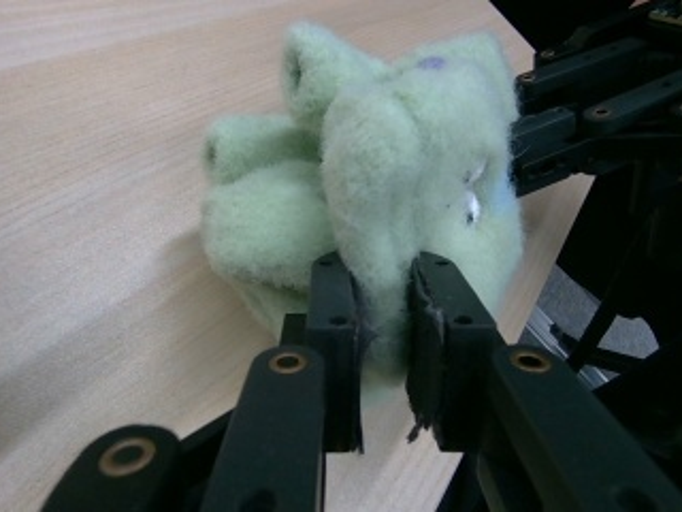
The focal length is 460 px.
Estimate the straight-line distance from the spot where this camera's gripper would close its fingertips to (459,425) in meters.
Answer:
0.048

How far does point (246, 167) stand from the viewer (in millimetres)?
101

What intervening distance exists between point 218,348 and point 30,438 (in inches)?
1.88

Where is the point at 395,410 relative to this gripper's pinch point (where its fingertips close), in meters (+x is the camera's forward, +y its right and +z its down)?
(0.040, 0.008, 0.044)

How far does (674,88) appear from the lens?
13.6cm

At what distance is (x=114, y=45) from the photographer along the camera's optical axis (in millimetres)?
164

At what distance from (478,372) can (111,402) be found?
3.60 inches

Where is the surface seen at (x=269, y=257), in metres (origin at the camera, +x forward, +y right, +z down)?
(0.090, -0.014, 0.000)

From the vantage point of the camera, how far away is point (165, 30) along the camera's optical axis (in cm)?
18.0

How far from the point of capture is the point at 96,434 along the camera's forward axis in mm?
109

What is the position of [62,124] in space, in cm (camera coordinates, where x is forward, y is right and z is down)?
(14.1, -8.5, -4.0)

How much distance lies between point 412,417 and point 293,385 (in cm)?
10.5

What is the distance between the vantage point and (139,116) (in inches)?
6.14

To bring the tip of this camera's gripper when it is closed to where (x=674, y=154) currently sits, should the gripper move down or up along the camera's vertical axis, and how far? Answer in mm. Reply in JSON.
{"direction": "up", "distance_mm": 37}

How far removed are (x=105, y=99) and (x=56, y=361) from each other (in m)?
0.088

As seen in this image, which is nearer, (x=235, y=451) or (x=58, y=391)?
(x=235, y=451)

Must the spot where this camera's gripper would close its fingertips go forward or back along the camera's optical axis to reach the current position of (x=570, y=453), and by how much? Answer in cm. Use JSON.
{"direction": "back", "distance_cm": 6.9}

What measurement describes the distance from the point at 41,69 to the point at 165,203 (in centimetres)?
5.8

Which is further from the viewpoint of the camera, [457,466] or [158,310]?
[457,466]

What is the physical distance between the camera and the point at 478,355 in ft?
0.220

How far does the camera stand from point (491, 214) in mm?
116

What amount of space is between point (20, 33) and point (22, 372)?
0.110 metres

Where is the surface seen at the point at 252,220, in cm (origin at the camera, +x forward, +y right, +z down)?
(9.1, -1.7, -0.7)

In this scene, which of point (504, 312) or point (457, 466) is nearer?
point (457, 466)

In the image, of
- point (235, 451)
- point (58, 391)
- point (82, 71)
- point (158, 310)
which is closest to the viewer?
point (235, 451)

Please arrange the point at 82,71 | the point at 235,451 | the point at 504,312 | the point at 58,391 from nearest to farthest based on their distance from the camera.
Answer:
the point at 235,451 → the point at 58,391 → the point at 82,71 → the point at 504,312

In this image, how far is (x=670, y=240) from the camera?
211mm
